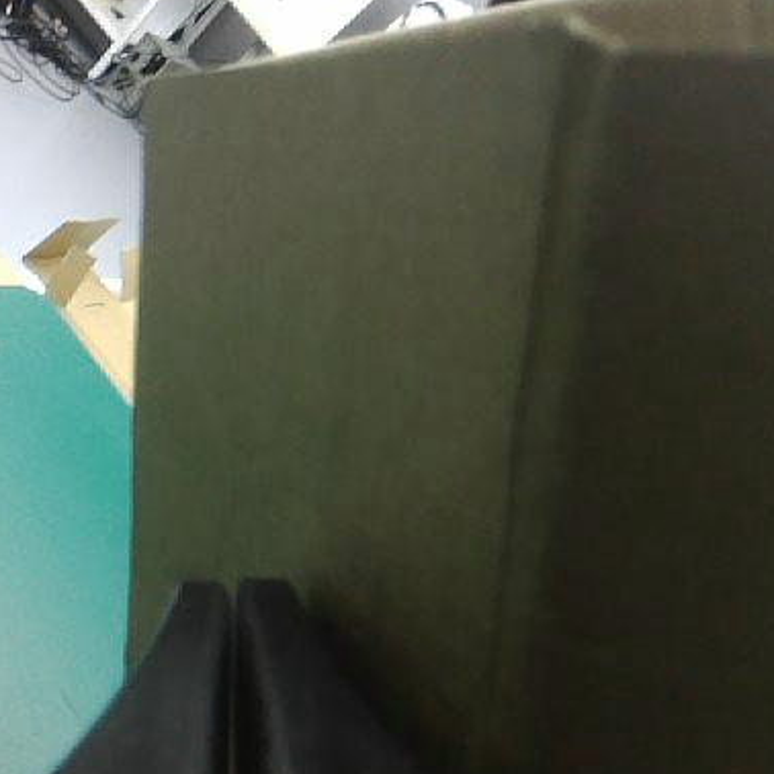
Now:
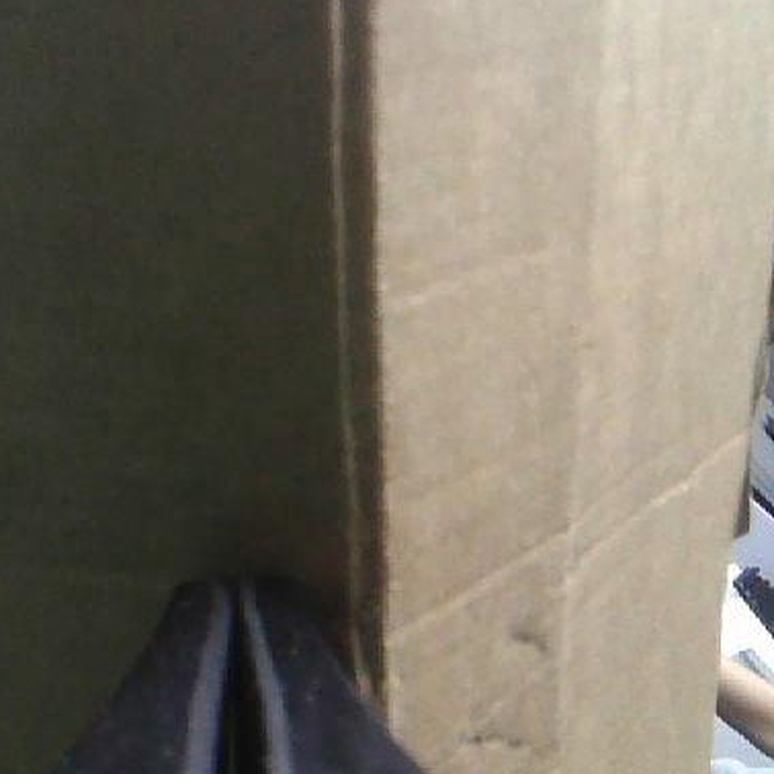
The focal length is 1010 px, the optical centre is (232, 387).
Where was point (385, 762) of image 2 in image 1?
on the gripper
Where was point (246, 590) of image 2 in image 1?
on the gripper
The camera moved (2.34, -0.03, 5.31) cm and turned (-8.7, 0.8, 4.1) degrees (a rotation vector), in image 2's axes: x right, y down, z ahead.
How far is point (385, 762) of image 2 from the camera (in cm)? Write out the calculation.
Same point in image 1: it moves with the camera, so can't triangulate
Depth: about 7.9 cm
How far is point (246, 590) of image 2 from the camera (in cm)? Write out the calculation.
Same point in image 1: it moves with the camera, so can't triangulate
Depth: about 11.2 cm
